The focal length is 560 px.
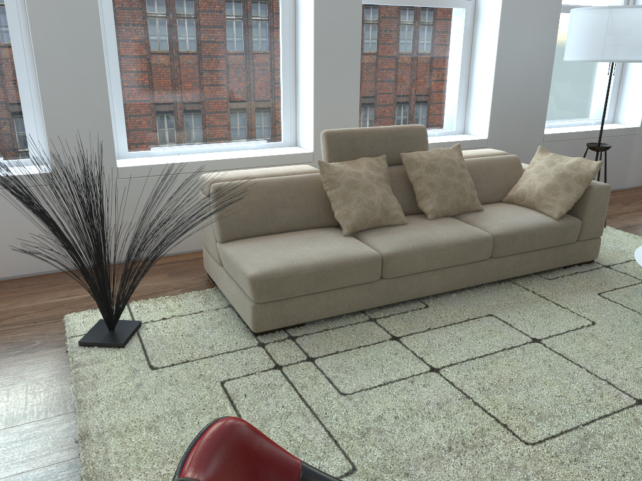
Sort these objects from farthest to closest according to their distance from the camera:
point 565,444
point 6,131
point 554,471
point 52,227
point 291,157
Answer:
point 291,157 > point 6,131 > point 52,227 > point 565,444 > point 554,471

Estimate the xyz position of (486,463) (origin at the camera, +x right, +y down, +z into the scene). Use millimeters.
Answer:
(598, 806, 2011)

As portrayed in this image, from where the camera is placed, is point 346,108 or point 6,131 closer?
point 6,131

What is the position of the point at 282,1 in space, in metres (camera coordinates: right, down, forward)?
(-0.29, -1.80, 4.19)

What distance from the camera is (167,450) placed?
6.75ft

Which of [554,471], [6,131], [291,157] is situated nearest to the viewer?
[554,471]

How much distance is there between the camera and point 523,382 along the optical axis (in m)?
2.50

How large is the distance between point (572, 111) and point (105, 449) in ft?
18.3

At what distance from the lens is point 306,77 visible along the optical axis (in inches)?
167

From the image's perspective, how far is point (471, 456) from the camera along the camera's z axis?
2.05 metres

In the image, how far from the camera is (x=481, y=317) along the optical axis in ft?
10.2

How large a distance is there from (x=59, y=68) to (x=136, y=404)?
2.20 m

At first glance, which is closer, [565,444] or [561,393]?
[565,444]

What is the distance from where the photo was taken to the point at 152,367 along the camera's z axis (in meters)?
2.59

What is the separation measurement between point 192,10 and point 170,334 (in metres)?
2.36

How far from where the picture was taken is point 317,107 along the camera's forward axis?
4.21 metres

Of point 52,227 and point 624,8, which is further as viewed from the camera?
point 624,8

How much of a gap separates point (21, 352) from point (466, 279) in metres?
2.47

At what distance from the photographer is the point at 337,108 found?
14.1 feet

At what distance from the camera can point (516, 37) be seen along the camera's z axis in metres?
4.84

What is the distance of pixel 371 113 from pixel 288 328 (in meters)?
2.51

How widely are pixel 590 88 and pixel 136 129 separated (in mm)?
4653

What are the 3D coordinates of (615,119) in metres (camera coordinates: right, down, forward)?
(3.26, -1.34, 6.15)
